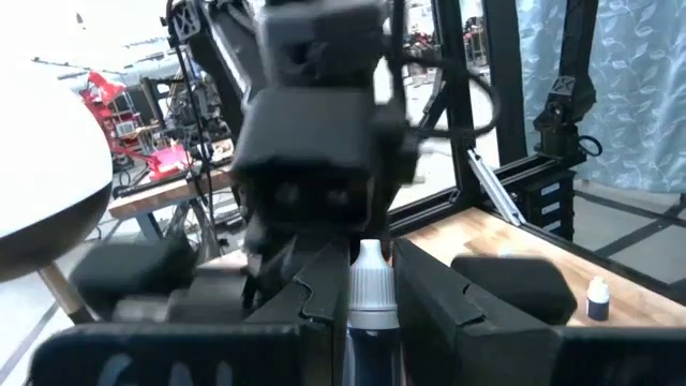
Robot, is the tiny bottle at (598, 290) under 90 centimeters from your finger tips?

yes

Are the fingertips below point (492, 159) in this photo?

yes

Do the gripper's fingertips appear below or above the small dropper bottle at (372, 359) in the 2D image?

above

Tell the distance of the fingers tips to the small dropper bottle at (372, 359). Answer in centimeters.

3.0

